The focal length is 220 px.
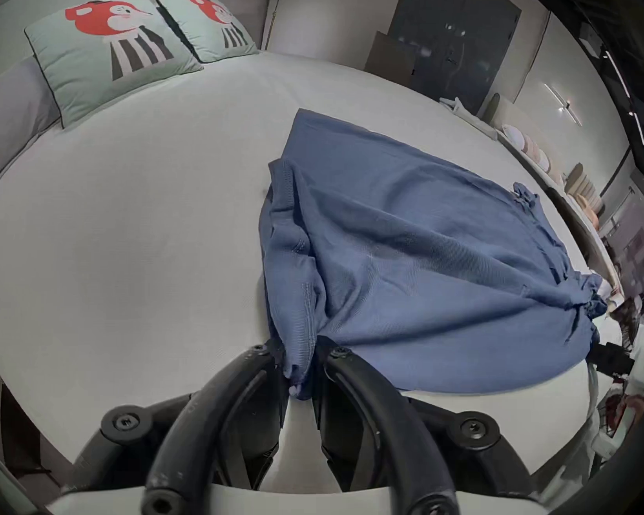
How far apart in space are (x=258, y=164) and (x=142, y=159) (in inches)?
5.05

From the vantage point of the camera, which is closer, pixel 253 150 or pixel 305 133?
pixel 253 150

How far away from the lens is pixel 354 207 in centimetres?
17.1

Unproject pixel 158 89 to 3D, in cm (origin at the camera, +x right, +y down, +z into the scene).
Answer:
(-32.9, -34.3, 28.2)

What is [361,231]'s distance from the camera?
0.561ft

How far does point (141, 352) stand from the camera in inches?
3.69

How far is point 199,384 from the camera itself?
3.86 inches

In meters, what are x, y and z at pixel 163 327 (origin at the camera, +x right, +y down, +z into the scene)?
(-0.093, 0.043, 0.106)

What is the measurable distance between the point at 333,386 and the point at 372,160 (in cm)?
23.1

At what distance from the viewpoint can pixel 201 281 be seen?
0.127 meters

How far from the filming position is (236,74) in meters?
0.402

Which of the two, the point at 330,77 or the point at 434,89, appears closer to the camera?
the point at 330,77

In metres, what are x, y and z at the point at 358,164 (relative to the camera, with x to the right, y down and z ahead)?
(0.040, -0.099, 0.224)

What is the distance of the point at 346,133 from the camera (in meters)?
0.259

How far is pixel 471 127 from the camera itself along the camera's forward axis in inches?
30.44

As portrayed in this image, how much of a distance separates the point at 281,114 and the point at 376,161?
6.26 inches

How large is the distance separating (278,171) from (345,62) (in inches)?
106.47

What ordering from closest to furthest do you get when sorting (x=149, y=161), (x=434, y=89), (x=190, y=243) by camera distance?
(x=190, y=243) → (x=149, y=161) → (x=434, y=89)

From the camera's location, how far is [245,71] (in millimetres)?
432

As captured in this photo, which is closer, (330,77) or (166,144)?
(166,144)

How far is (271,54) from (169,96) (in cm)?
83.4

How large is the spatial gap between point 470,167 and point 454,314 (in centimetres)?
35.4

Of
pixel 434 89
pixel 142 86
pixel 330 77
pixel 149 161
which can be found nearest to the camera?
pixel 149 161
